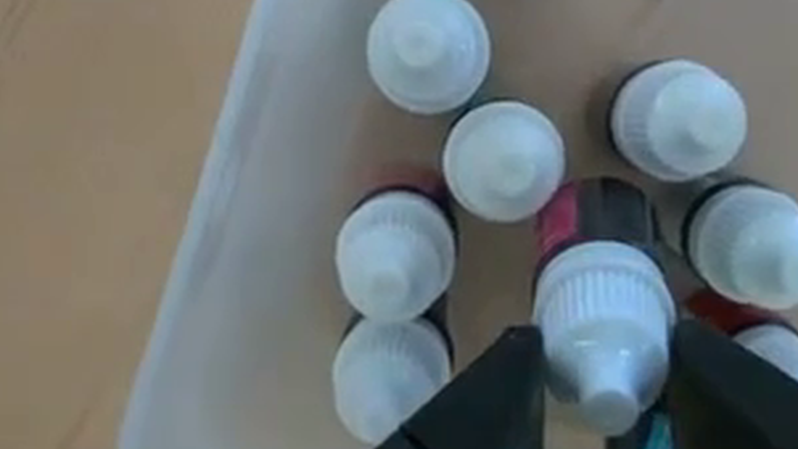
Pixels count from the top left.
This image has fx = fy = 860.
- If something struck the white-capped dropper bottle at 754,246 on its right as seen in the photo, would the white-capped dropper bottle at 754,246 move toward the edge or the middle of the frame?
= the middle
- Would the white-capped dropper bottle at 754,246 have to move rightward in the image to sit directly above or below the white cap at 503,154?
= no
- If you spun the picture half a turn, which of the white-capped dropper bottle at 754,246 or the white cap at 503,154 would sit higher in the frame?
= the white-capped dropper bottle
